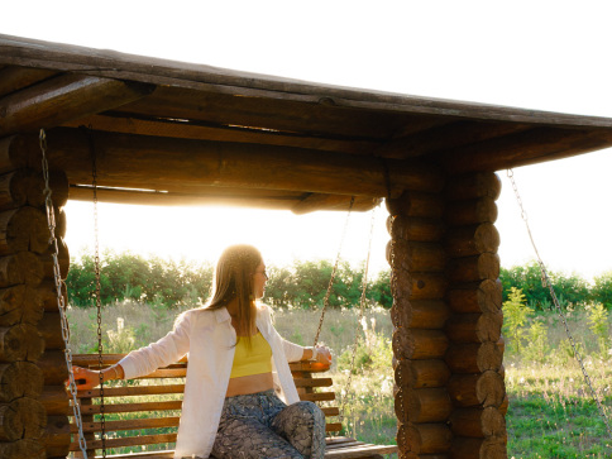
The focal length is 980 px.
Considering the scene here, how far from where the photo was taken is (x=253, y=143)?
6.47 m

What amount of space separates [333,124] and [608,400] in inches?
353

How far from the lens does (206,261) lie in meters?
25.4

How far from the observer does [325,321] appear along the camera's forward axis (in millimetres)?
21456

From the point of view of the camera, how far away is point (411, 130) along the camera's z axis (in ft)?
22.5

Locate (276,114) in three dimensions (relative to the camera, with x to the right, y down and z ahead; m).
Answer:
(-0.18, -0.70, 6.05)

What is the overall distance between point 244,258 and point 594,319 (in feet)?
48.9

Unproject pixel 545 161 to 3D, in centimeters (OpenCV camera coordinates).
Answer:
(163, -46, 675)

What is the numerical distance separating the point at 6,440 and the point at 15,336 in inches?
22.2

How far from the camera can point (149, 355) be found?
582 cm

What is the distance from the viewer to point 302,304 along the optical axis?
24356 millimetres

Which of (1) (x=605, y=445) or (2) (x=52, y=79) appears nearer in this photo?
(2) (x=52, y=79)

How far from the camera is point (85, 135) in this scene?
5784 millimetres

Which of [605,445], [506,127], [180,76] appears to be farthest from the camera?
[605,445]

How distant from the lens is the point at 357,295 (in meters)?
26.8

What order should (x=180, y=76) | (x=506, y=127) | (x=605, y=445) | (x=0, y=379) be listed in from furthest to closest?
(x=605, y=445) > (x=506, y=127) > (x=0, y=379) > (x=180, y=76)

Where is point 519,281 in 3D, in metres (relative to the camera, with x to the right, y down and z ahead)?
(6.33, 1.55, 29.17)

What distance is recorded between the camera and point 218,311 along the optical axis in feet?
20.0

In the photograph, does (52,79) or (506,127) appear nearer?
(52,79)

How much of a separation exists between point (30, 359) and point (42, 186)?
3.13ft

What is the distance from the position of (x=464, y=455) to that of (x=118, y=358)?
2617 mm

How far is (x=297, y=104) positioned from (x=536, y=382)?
34.7ft

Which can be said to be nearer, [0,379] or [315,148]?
[0,379]
